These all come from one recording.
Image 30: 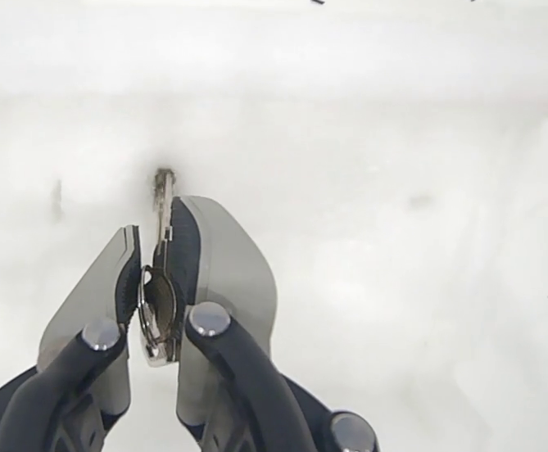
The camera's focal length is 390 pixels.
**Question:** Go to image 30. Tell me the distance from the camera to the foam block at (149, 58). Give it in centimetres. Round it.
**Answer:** 12 centimetres

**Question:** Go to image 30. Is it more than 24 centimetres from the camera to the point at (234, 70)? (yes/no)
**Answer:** no

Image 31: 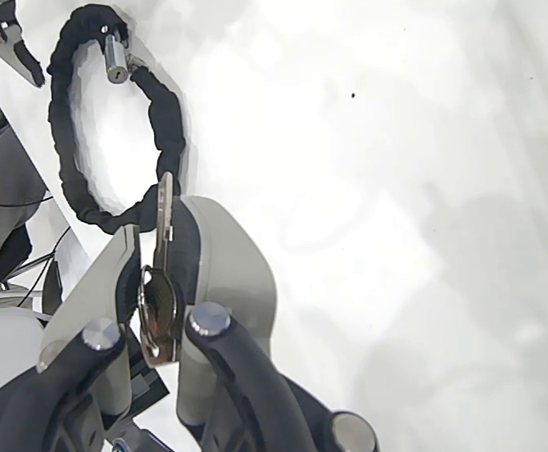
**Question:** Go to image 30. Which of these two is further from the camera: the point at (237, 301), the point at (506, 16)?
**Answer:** the point at (506, 16)

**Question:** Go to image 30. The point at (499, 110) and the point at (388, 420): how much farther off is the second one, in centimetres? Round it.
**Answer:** 7 centimetres

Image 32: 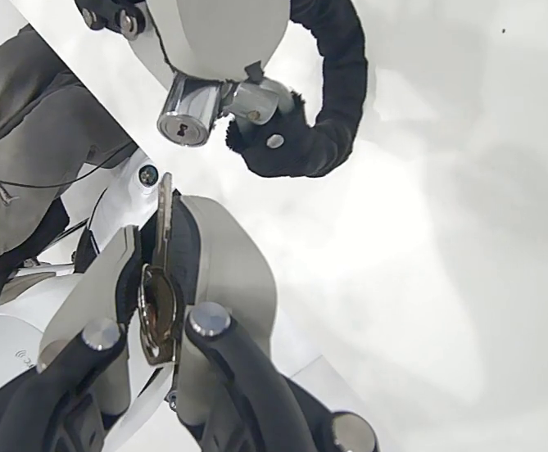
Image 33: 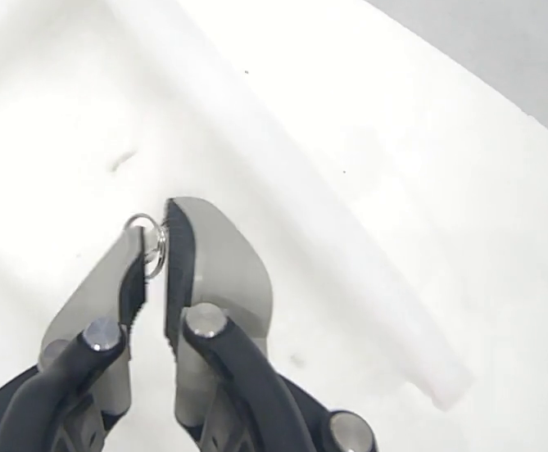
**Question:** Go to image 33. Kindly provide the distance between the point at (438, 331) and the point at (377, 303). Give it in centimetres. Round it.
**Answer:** 4 centimetres

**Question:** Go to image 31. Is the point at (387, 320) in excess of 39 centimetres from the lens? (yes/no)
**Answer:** no

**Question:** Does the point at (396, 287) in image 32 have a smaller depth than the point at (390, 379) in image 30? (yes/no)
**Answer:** no

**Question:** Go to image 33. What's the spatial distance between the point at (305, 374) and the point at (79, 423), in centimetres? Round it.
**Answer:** 15 centimetres

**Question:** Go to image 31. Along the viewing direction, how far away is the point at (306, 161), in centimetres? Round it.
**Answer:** 30 centimetres

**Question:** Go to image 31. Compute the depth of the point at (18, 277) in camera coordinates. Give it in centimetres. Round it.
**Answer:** 106 centimetres

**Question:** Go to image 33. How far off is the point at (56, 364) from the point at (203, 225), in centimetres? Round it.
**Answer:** 5 centimetres

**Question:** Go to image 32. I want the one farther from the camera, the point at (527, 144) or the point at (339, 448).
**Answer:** the point at (527, 144)

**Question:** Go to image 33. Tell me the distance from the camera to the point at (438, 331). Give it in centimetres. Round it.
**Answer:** 23 centimetres

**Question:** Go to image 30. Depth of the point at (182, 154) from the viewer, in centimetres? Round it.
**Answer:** 14 centimetres

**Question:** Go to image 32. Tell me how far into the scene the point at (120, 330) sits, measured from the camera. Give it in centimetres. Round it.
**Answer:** 8 centimetres

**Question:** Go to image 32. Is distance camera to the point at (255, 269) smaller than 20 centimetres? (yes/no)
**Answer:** yes

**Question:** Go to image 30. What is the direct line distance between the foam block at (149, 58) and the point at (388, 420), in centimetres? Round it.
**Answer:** 22 centimetres

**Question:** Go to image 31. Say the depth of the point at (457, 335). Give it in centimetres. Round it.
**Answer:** 28 centimetres

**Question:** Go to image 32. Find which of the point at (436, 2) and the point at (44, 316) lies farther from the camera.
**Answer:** the point at (44, 316)

